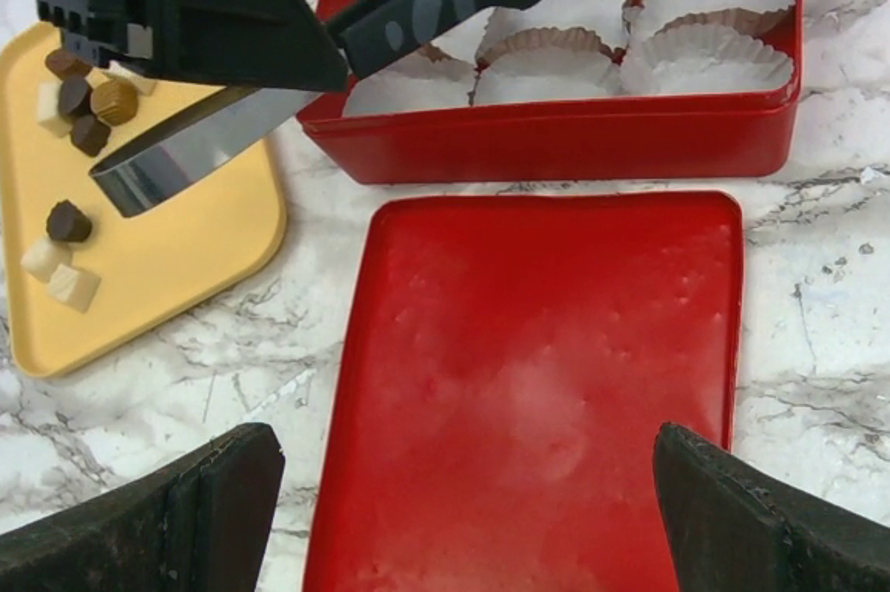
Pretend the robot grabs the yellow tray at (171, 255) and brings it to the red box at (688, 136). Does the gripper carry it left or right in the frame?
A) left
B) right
B
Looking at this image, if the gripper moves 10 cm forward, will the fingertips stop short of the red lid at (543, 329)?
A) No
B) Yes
B
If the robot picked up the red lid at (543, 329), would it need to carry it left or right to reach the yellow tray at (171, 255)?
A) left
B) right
A
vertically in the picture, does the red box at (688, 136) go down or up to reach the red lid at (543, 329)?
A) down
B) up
A
